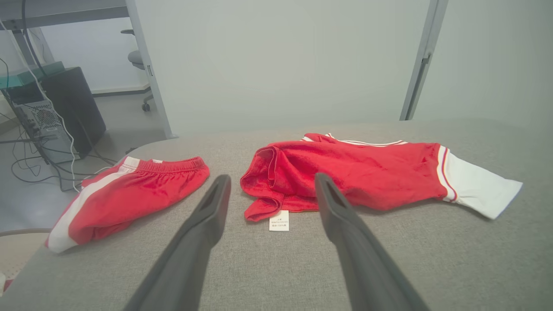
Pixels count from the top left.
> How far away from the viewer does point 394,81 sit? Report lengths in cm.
Roughly 81.4 cm from the viewpoint.
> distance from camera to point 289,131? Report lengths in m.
I'd say 0.526 m.
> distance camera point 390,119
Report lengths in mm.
I'd estimate 900 mm.
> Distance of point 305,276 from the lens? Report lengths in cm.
Maybe 22.6 cm.
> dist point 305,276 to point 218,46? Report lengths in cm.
Estimated: 73.8 cm.
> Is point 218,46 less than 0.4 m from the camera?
nope
